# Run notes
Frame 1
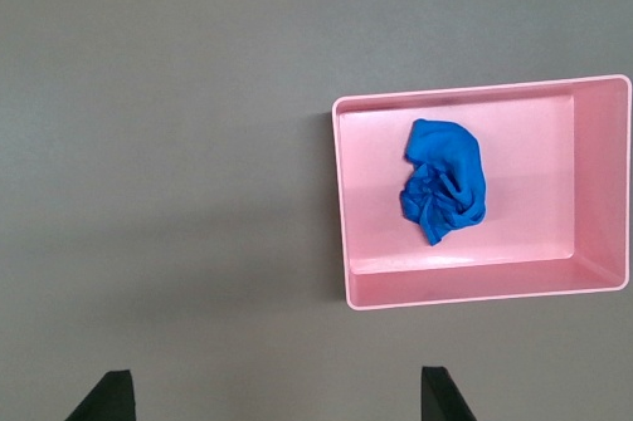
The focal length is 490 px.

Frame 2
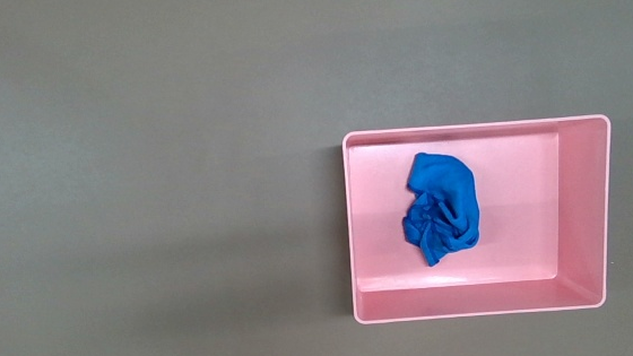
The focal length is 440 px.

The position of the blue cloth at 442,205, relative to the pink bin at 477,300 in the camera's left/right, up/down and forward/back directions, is 4.7 cm to the left, 12.9 cm up and 0.3 cm forward.
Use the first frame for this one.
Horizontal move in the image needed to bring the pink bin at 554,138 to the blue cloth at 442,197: left.
